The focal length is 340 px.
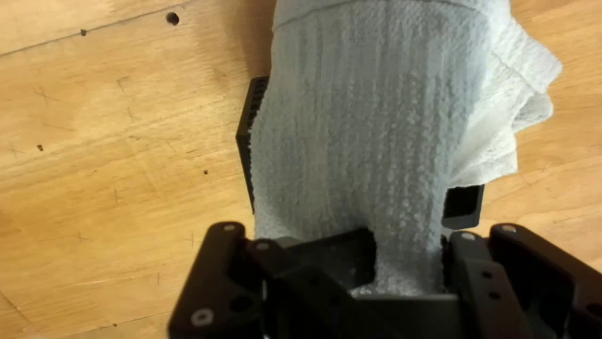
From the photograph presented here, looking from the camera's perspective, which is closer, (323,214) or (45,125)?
(323,214)

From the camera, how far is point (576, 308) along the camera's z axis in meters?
0.095

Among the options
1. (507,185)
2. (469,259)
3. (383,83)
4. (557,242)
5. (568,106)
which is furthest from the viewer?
(557,242)

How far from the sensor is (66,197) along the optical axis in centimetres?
33.4

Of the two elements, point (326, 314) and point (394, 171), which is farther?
point (394, 171)

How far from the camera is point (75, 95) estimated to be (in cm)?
29.0

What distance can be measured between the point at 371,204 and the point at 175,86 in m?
0.227

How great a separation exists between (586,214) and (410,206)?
387 millimetres

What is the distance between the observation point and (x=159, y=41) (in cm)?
27.5

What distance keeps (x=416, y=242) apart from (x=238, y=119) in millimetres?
222

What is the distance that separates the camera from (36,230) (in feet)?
1.151

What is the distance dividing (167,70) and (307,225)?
21.6 centimetres

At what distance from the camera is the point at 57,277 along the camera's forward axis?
38.0 cm

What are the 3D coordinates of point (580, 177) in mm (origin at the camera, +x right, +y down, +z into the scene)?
(294, 7, 365)

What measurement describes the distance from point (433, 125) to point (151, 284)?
378mm

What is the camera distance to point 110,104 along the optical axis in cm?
29.6

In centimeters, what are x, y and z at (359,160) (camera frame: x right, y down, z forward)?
(2.2, -0.4, 13.1)

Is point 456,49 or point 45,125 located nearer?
point 456,49

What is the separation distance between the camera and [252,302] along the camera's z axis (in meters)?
0.091

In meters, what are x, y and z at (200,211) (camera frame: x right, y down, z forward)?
(-0.104, 0.041, 0.353)

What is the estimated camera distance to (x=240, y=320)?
8.5cm

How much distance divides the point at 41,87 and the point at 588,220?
0.567m

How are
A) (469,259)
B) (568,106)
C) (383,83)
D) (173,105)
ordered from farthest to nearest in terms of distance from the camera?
(568,106) > (173,105) > (383,83) > (469,259)
